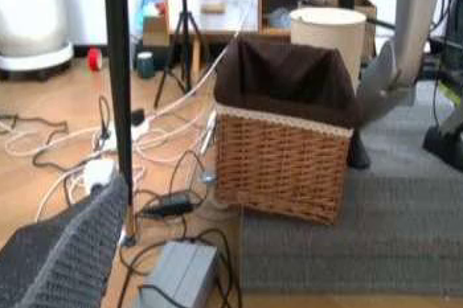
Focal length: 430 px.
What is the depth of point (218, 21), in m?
2.199
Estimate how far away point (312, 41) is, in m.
1.290
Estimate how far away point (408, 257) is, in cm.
95.2
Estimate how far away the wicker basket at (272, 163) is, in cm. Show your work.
Actual size ≈ 28.3 cm
Edge pixels: (217, 152), (343, 177)
Apparent size = √((343 − 217)² + (177 − 152)²) = 128 px
Depth = focal length × actual size ÷ apparent size = 430 × 28.3 ÷ 128 = 95.1 cm
